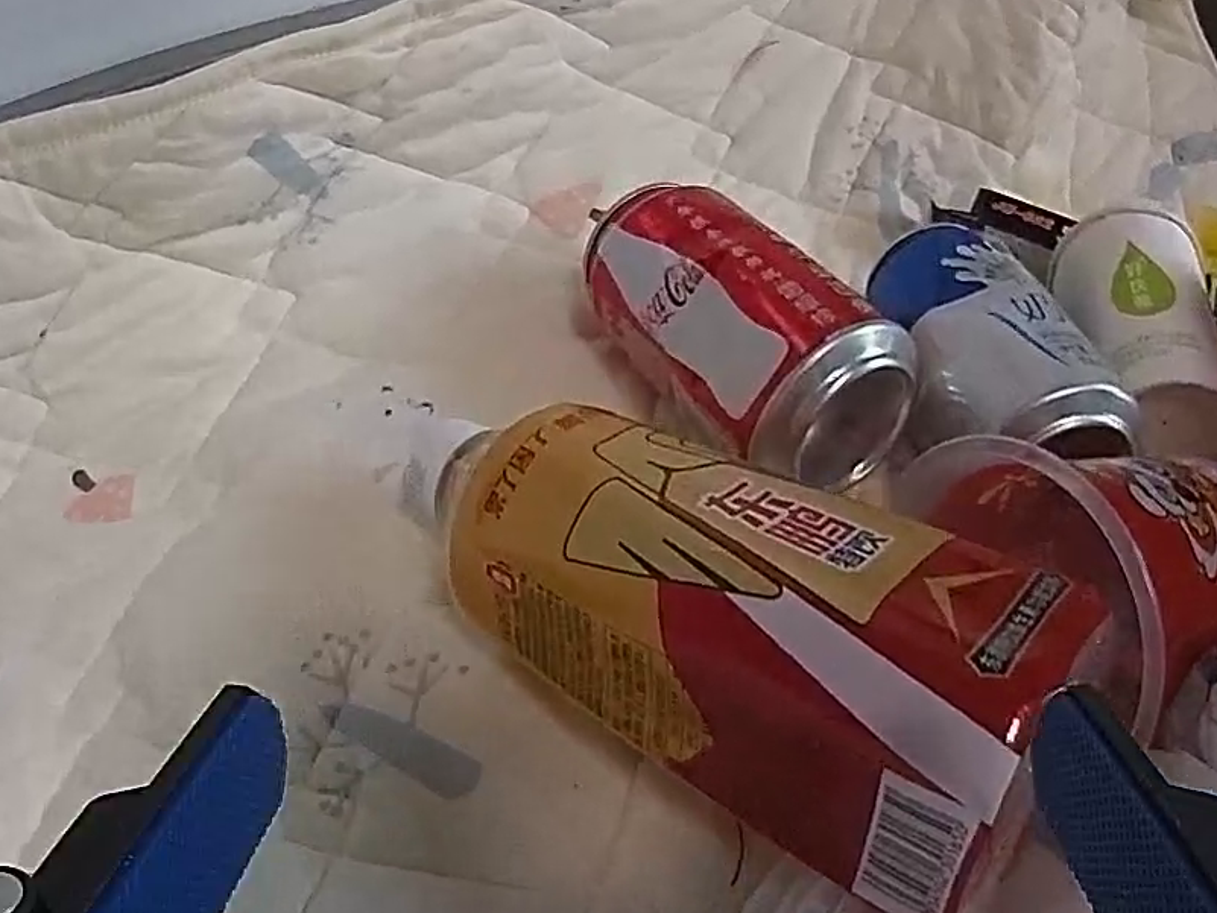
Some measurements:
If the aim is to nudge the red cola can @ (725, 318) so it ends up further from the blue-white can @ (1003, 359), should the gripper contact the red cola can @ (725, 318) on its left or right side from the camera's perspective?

right

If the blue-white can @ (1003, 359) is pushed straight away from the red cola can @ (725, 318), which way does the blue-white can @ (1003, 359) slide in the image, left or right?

right

